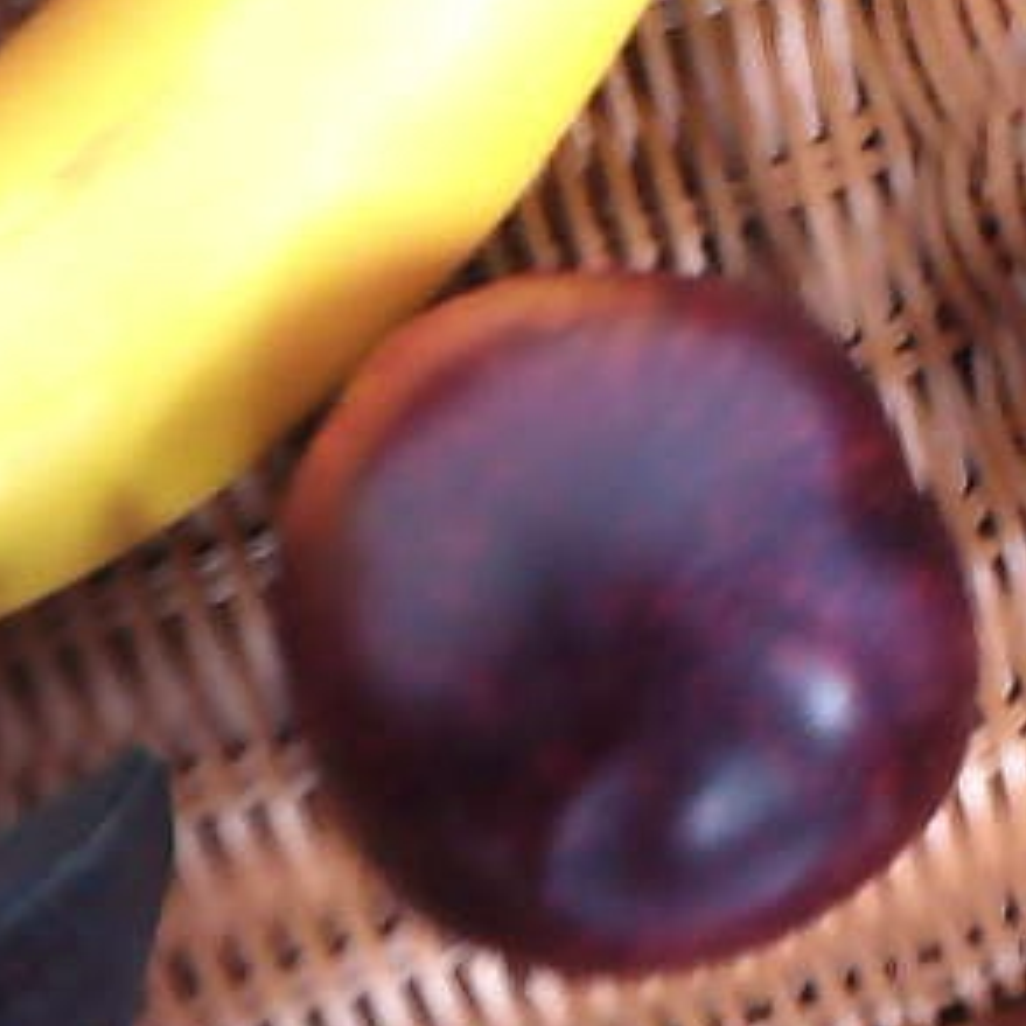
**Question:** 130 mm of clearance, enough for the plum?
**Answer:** Yes.

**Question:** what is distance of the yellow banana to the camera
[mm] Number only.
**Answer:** 131

